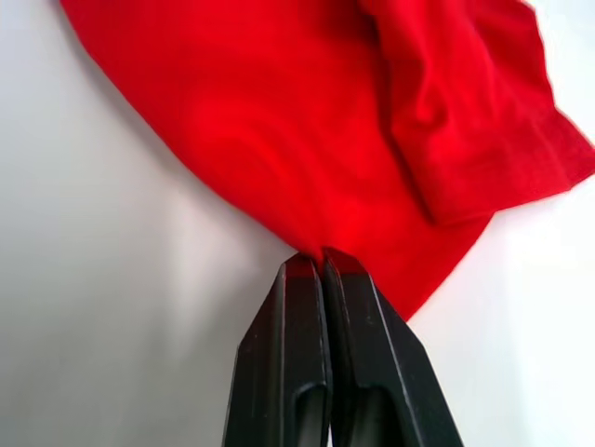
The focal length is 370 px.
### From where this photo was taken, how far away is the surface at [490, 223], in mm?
145

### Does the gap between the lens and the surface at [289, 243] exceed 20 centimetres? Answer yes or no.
No.

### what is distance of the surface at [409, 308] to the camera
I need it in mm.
113

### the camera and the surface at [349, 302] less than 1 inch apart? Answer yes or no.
No.

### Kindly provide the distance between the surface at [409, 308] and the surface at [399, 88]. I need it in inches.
3.2

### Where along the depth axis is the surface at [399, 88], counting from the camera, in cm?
13.7

